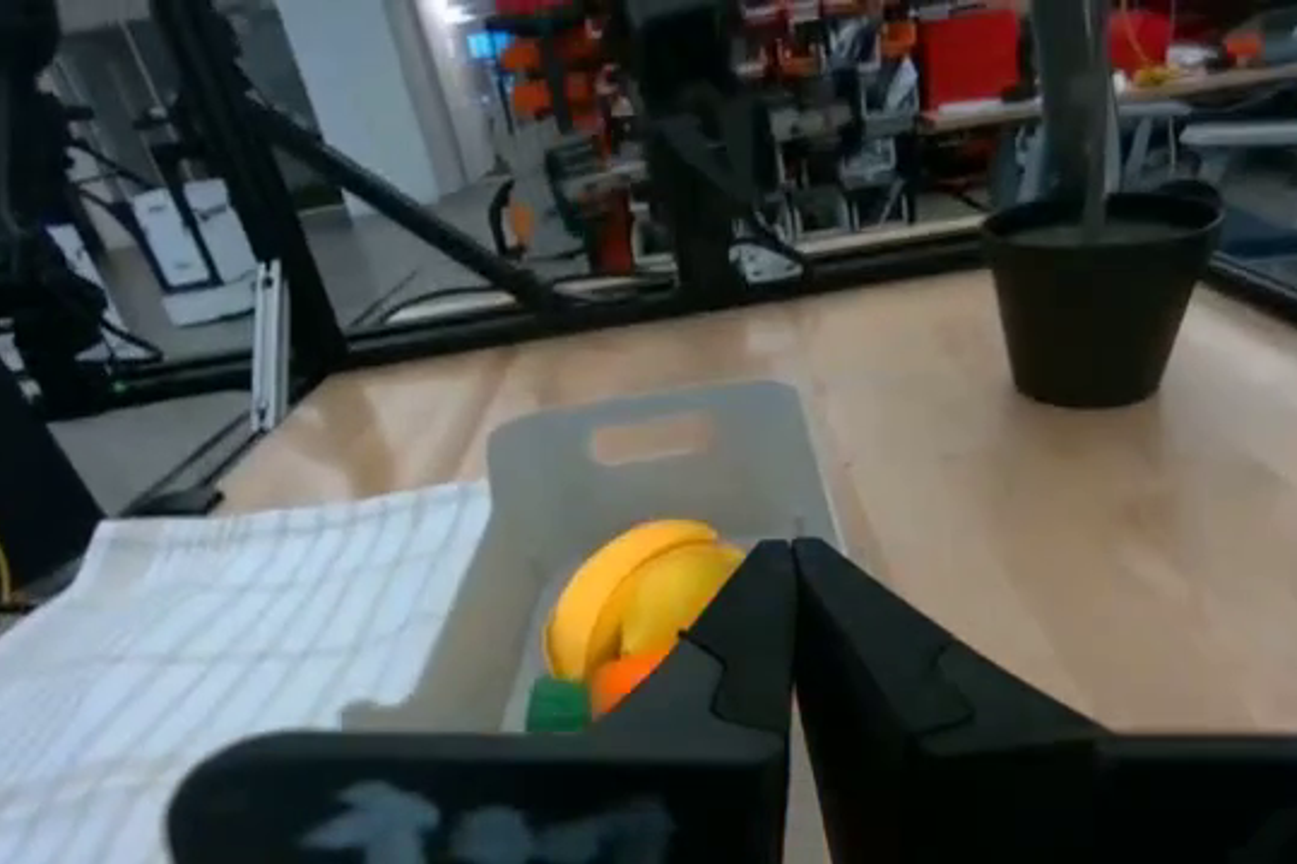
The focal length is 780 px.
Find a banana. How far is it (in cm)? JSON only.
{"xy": [581, 636], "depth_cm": 28.7}
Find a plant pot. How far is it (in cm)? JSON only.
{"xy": [1088, 297], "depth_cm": 39.7}
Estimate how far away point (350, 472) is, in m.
0.509
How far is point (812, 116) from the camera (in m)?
0.446
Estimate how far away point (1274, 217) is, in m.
2.943
